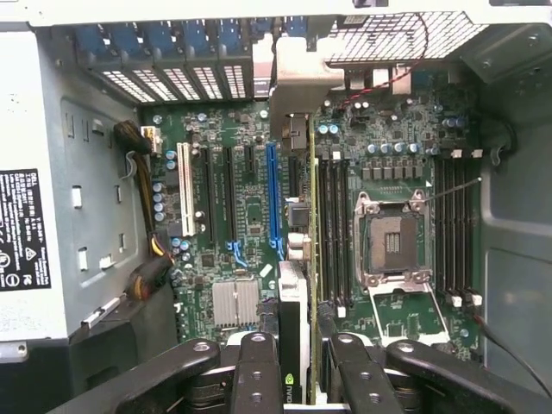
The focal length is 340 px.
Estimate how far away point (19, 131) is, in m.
0.17
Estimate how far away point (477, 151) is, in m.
0.32
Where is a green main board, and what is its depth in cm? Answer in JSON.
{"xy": [236, 125], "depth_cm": 32.3}
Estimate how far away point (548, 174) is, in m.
0.26
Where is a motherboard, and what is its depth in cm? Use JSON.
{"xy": [235, 196], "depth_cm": 32.7}
